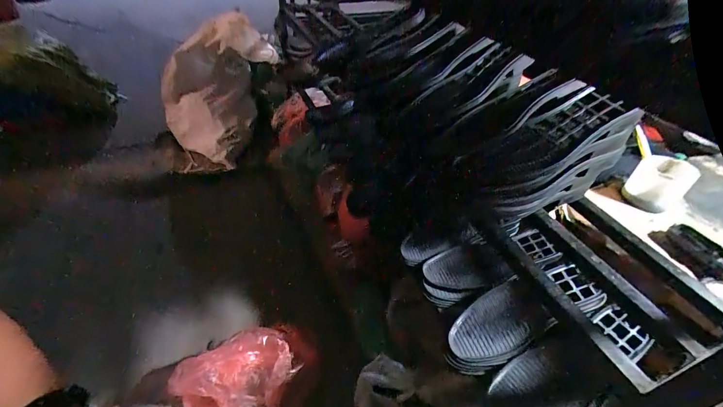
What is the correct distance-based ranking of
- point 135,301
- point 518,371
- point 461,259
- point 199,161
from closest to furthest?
point 518,371 < point 461,259 < point 135,301 < point 199,161

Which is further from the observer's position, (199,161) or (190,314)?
(199,161)

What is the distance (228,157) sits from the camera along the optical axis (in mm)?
1301

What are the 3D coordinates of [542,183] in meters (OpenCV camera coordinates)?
(0.247, -0.027, 0.453)

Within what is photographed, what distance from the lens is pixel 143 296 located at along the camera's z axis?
828 millimetres

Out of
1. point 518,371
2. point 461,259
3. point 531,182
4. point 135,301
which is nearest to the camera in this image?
point 531,182

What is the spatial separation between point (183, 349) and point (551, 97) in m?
0.973

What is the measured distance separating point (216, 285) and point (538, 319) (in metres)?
0.741

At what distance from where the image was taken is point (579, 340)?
501mm

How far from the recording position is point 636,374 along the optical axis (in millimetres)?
312

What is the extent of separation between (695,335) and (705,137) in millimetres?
609

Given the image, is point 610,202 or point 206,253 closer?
point 610,202

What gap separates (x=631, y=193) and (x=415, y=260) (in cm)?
44.6

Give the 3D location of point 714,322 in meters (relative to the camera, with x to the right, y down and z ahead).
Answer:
(0.465, 0.157, 0.437)

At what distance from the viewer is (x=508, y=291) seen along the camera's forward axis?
567 millimetres

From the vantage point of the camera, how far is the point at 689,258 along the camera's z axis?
543mm

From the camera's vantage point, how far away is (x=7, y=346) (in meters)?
0.305

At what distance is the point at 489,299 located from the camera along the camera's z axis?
566 millimetres

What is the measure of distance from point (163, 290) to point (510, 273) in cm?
81.0

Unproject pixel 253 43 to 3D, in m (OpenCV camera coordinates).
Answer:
(-0.358, -0.529, 1.099)

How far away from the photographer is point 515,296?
560 millimetres

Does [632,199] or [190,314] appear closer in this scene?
[632,199]

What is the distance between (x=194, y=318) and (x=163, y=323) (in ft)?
0.238
